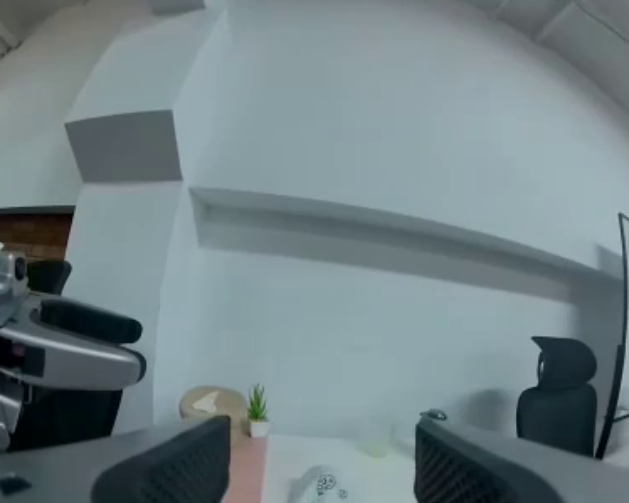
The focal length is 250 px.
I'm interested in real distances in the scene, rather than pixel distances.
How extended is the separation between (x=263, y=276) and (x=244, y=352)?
0.26 m

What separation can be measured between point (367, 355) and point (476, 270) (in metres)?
0.54

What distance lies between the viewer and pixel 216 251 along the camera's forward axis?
0.83 metres

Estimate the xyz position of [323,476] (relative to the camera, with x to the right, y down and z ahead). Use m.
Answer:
(0.014, 0.435, 0.376)

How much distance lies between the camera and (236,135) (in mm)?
756

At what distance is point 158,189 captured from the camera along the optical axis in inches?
26.64

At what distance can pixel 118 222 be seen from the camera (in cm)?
65.0

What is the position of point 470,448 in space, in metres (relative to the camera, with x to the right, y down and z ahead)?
(0.044, 0.054, 0.050)

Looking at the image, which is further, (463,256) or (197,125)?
(463,256)

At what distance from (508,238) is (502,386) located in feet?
1.94

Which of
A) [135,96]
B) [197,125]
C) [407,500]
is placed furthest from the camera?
[197,125]

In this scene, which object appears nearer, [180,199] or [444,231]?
[180,199]

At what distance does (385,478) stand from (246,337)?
0.58 m

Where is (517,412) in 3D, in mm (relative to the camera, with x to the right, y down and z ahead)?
(532, 401, 461)

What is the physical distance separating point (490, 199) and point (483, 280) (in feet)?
1.01

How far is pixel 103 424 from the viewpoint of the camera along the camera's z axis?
0.35m

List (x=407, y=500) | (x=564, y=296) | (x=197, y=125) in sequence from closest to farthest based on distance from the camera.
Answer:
1. (x=407, y=500)
2. (x=197, y=125)
3. (x=564, y=296)

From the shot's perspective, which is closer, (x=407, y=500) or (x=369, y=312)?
(x=407, y=500)

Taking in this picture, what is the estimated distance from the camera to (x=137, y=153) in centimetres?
64.2

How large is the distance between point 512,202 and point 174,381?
1.28 m

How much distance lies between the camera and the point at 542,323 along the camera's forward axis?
0.83m

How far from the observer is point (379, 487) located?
417 millimetres

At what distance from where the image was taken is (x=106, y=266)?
2.033ft
